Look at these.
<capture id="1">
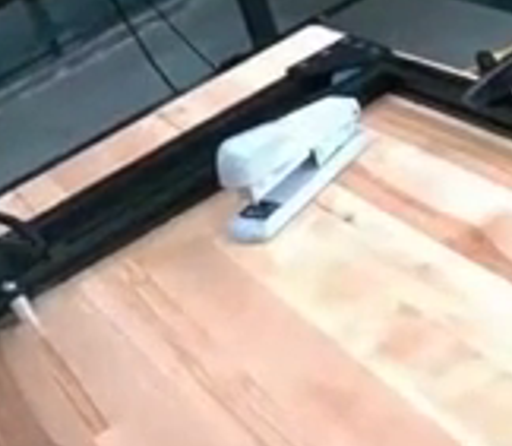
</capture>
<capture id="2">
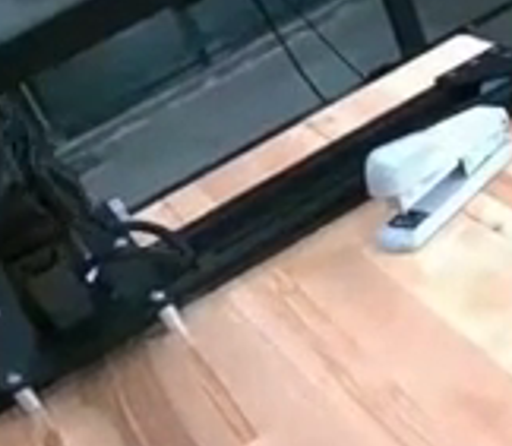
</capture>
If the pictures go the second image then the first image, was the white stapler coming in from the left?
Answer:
no
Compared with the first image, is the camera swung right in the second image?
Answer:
no
